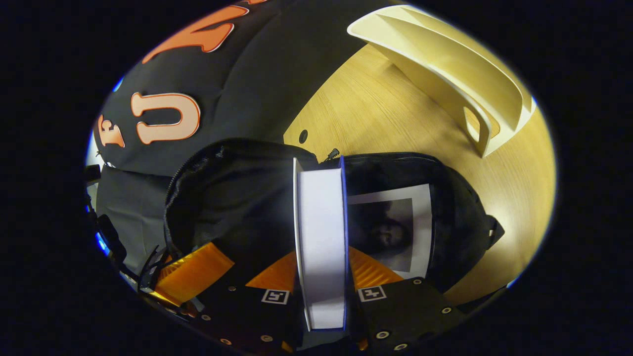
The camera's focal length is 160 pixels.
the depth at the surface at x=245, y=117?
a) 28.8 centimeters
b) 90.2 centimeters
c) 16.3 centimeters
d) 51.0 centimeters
d
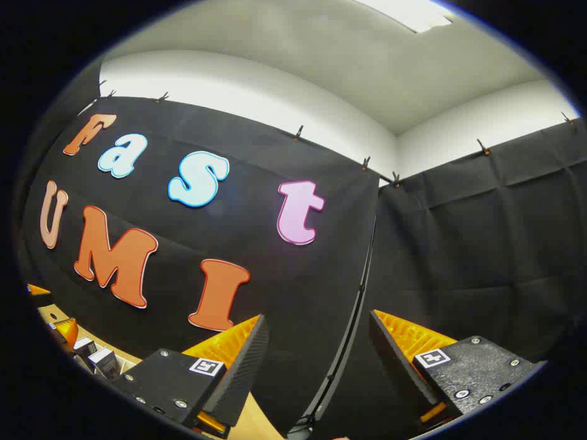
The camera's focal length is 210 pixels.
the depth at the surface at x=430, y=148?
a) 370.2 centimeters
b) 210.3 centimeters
b
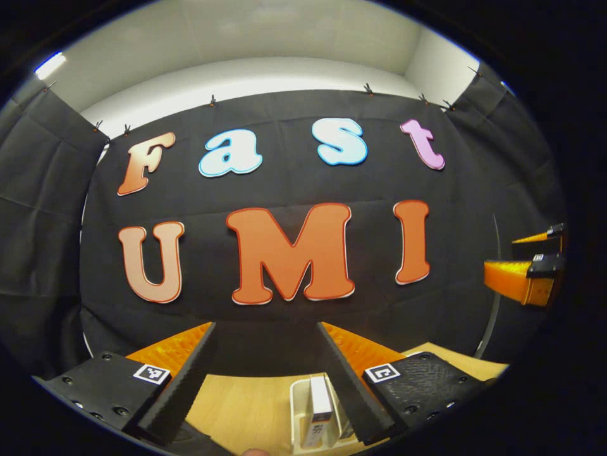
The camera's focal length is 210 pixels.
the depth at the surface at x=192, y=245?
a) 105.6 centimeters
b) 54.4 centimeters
b
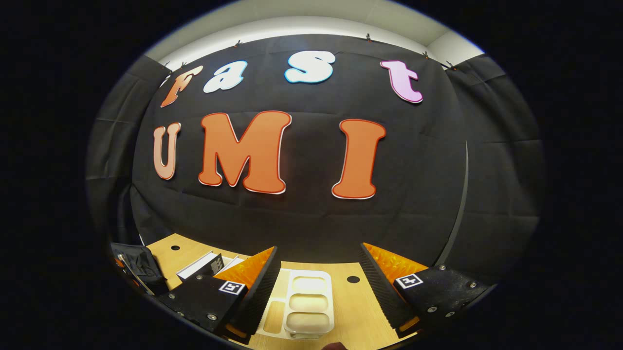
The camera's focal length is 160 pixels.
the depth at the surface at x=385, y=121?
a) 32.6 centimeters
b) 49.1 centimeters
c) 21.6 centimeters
b
